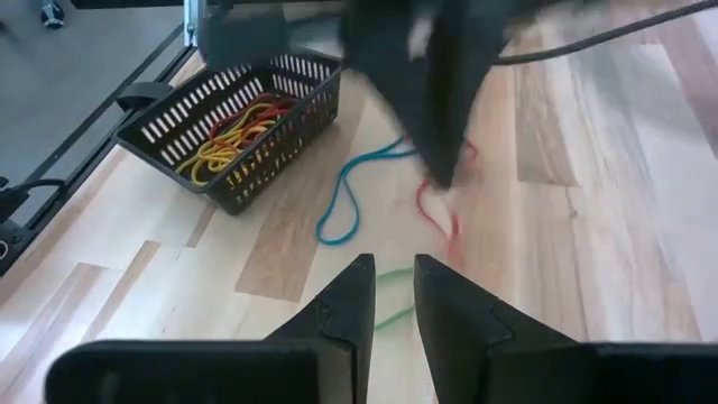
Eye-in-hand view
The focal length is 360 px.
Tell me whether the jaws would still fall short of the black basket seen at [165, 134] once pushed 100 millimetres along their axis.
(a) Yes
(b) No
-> a
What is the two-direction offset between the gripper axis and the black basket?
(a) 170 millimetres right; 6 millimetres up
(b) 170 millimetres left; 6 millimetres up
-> b
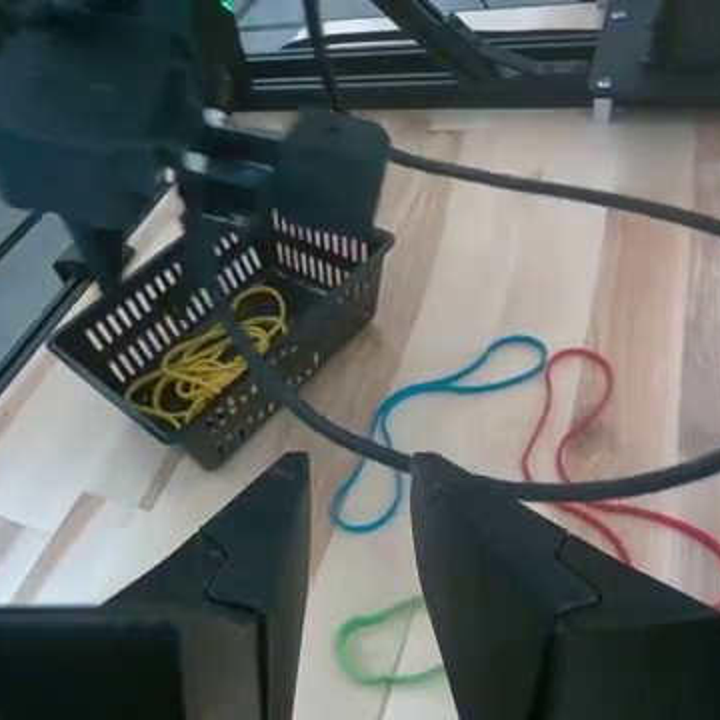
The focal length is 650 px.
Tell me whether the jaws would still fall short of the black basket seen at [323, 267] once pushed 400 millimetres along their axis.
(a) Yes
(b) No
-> b
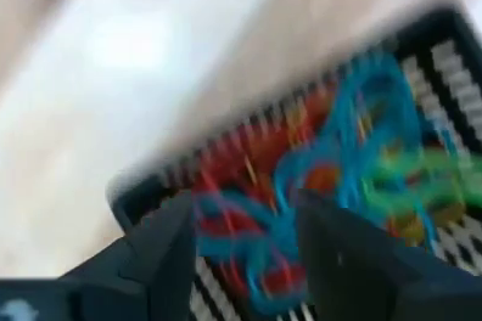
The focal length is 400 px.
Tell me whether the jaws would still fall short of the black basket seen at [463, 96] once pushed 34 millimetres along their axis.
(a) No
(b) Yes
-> b
